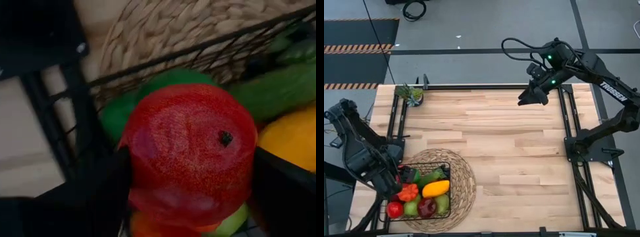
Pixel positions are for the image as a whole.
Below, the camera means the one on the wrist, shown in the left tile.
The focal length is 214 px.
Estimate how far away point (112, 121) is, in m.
0.21
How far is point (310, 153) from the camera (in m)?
0.18
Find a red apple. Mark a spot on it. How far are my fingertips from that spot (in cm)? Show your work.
Where the fingertips would meet: at (190, 157), depth ≈ 11.0 cm
Red apple: at (189, 151), depth ≈ 9.0 cm
Forward = object depth - fingertip depth = 9.0 - 11.0 = -2.0 cm
Right of the fingertips ≈ -0.2 cm
Down from the fingertips ≈ -0.6 cm
Total distance = √(forward² + right² + down²) = √((-2.0)² + (-0.2)² + (-0.6)²) = 2.1 cm
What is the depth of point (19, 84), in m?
0.28
